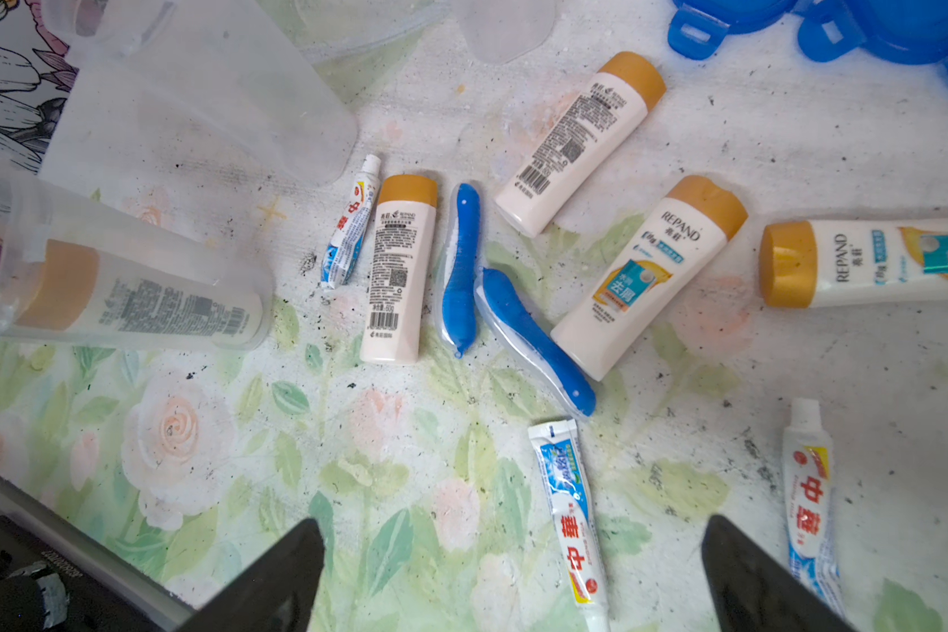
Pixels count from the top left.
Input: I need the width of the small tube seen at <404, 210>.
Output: 1.4 inches
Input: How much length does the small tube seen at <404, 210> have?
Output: 4.6 inches
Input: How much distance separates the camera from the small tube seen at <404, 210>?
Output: 9.9 inches
